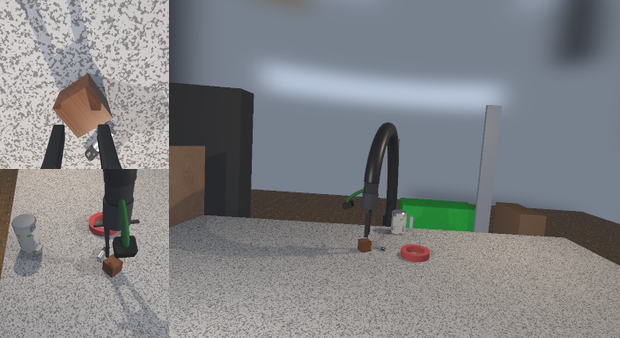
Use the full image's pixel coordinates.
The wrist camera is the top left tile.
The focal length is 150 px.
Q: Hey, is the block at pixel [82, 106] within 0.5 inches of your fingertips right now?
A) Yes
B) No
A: B) No
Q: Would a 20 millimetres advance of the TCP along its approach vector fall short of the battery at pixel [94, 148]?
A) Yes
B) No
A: A) Yes
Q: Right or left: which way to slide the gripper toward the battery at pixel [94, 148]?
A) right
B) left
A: A) right
